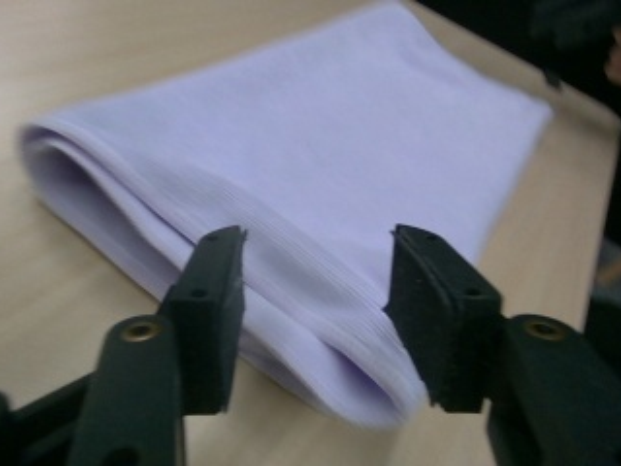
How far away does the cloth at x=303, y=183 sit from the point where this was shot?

240 millimeters

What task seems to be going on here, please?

The gripper seems to be handling or folding a piece of fabric.

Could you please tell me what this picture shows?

A folded, pale lavender piece of fabric lies on a light wood-look surface, with the two dark jaws of a gripper in front of it.

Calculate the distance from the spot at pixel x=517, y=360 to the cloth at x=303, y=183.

184 millimeters

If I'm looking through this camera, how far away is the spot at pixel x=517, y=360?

65 millimeters

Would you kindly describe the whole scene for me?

A pale lavender piece of fabric, folded over with a ribbed band along its near edge, rests on a light wood-look surface. Two black gripper jaws with brass-coloured fittings reach in from the bottom of the view. The area beyond the surface on the right is dark and blurry.

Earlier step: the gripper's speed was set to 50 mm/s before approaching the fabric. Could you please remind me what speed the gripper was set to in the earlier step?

50 mm/s

